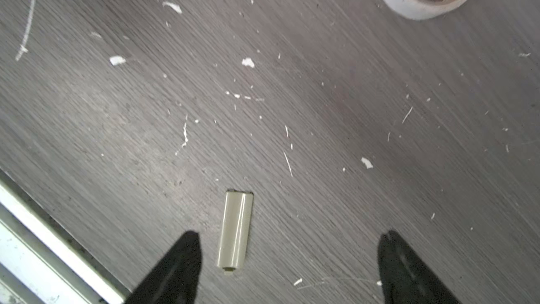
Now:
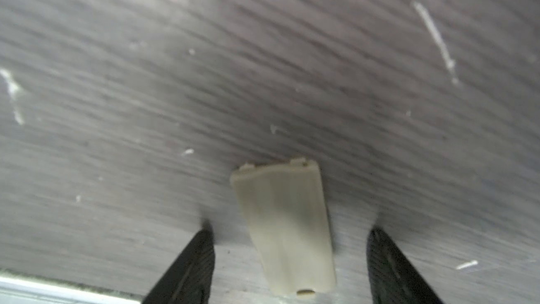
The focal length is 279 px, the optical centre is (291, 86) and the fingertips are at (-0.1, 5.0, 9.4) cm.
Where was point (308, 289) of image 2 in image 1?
[232, 267]
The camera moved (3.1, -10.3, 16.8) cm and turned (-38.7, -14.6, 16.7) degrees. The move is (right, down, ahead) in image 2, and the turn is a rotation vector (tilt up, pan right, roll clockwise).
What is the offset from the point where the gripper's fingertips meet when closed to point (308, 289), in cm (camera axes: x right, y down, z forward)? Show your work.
Match in image 1: (232, 267)
Lens distortion: small
With the camera's turn undone = (232, 267) rotated by (38.7, 14.6, -16.7) degrees = (329, 57)
Shift in y = 57 - 289 = -232 px
Pixels from centre = 57 - 86 = -29 px
Depth = (focal length × move down - pixels from centre × move ahead) / shift = (279 × (-10.3) - (-29) × 16.8) / (-232) = (-2873.7 - (-487.2)) / (-232) = -2386.5 / (-232) = 10.3 cm
Right of the camera ≈ 0.7 cm
Down from the camera ≈ 7.0 cm
From the fingertips = (right, down, depth) - fingertips = (0.7, 7.0, 10.3) - (-0.1, 5.0, 9.4) = (0.8, 2.0, 0.9) cm
If I closed now, would that point be between the fingertips? no
